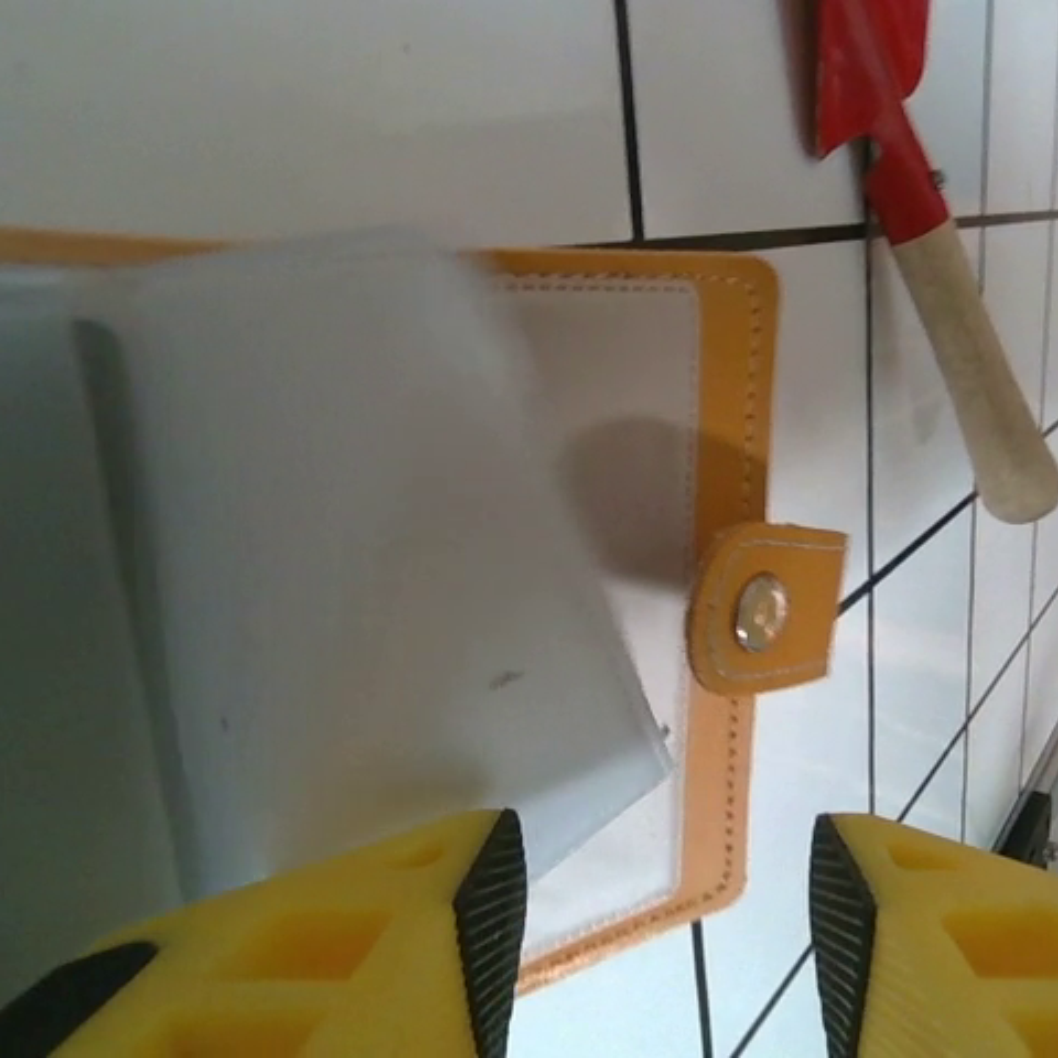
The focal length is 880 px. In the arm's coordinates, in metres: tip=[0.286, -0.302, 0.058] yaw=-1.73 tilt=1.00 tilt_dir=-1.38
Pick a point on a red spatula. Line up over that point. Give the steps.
Red spatula: at (871, 42)
Where the gripper would land: (500, 790)
Error right in the picture ≈ 0.133 m
Error up in the picture ≈ 0.128 m
Picture right, in the arm's axes = (cos(yaw), sin(yaw)) = (cos(-1.73), sin(-1.73)) = (-0.159, -0.987)
Picture up, in the arm's axes = (-sin(yaw), cos(yaw)) = (0.987, -0.159)
Move = error right * picture right + error up * picture up = 0.133 * (-0.159, -0.987) + 0.128 * (0.987, -0.159) = (0.105, -0.152) m
New position = tip + move = (0.286, -0.302) + (0.105, -0.152) = (0.391, -0.454) m
Distance to move = sqrt(0.105^2 + (-0.152)^2) = 0.185 m
Lined up to begin with (within 0.02 m)? 0.185 >= 0.02, so no
